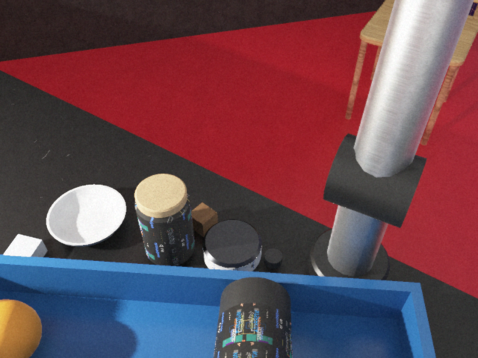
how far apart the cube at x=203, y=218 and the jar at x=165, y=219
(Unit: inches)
roughly 4.4 inches
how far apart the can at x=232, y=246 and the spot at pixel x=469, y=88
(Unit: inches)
roughly 91.4 inches
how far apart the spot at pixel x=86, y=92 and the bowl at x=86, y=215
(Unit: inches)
roughly 75.8 inches
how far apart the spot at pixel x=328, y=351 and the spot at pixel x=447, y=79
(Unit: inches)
roughly 66.4 inches
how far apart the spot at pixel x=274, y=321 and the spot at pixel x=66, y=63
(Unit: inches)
roughly 99.6 inches
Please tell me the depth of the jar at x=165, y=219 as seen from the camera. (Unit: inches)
roughly 23.8 inches
